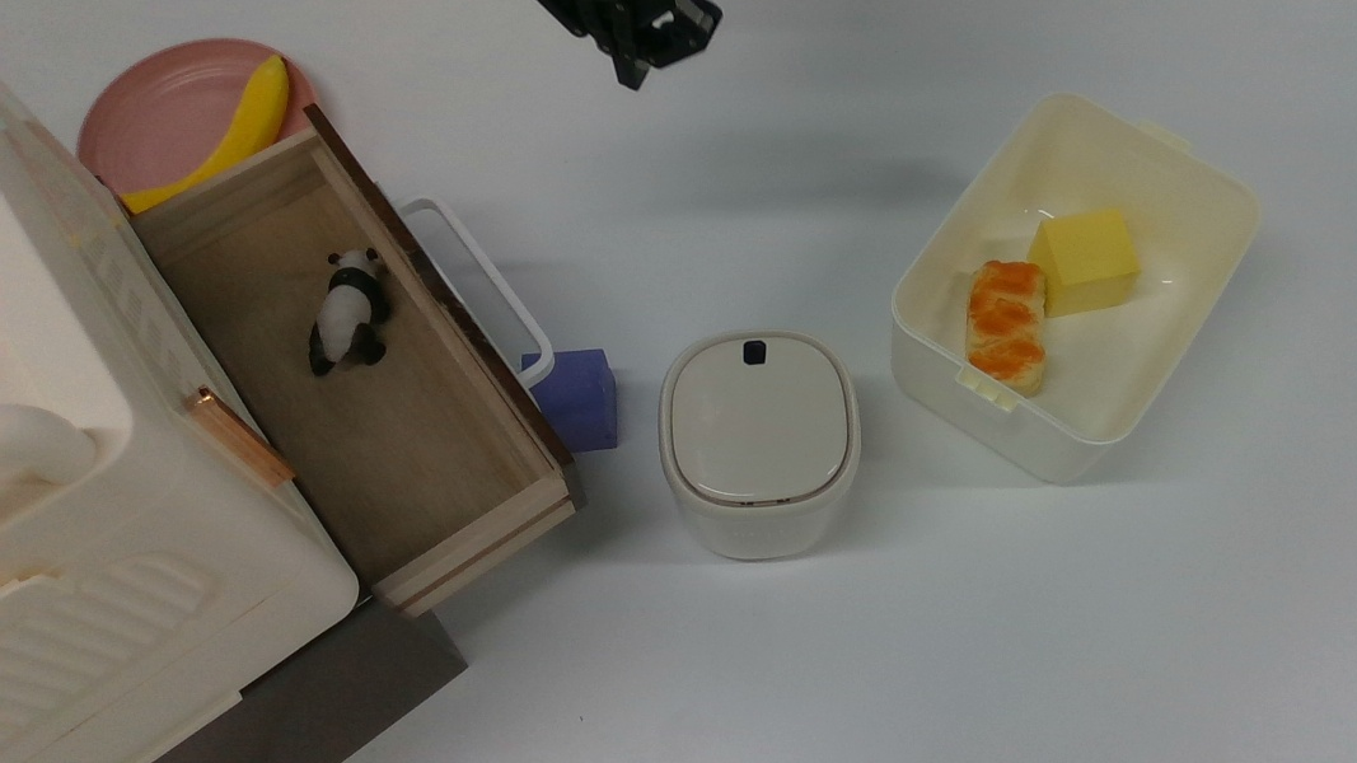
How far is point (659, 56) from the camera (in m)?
0.681
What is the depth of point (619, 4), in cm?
63.4
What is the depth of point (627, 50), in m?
0.691
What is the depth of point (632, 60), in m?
0.700
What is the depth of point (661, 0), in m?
0.628
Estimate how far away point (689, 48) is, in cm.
65.8
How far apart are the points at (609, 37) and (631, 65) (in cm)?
3.0
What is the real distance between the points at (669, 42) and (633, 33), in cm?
2.2
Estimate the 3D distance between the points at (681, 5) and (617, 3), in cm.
3.5
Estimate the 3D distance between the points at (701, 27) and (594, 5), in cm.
6.4
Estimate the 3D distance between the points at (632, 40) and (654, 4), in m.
0.042
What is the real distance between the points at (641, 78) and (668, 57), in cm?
5.4
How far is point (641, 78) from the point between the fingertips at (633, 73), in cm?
1.6
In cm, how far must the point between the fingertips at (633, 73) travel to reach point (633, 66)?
2.5
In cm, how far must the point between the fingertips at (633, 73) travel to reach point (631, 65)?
2.8
